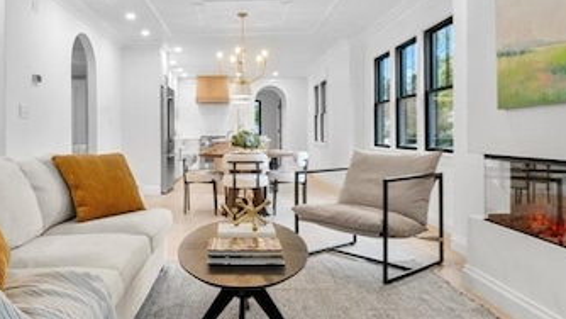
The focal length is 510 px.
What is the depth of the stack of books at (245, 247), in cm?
227.0
